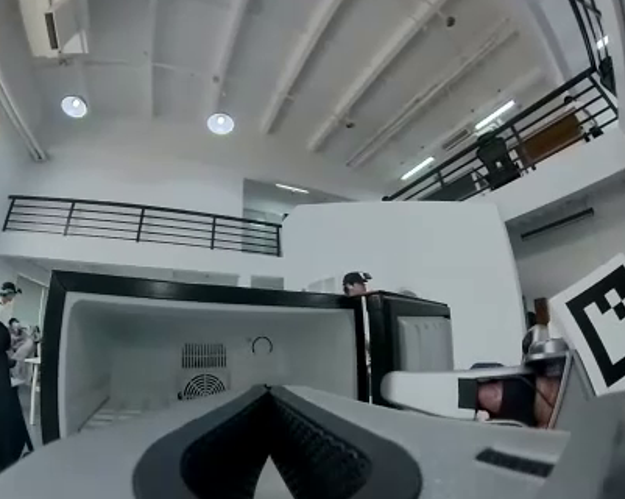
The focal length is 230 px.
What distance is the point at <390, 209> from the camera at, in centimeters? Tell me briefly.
The z-distance from the camera to the point at <390, 209> is 270.6 cm.
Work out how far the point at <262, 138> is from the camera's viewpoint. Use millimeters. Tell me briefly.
The distance from the camera to the point at <262, 138> is 5561 mm.
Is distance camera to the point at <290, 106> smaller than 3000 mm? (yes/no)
No
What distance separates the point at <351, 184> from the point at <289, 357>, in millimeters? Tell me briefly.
The straight-line distance between the point at <351, 184> and the point at <289, 357> is 6581 mm.
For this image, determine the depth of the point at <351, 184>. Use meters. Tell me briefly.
The z-distance from the camera to the point at <351, 184> is 6.611 m.
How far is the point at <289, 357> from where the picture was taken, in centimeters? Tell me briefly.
The depth of the point at <289, 357> is 46.1 cm.
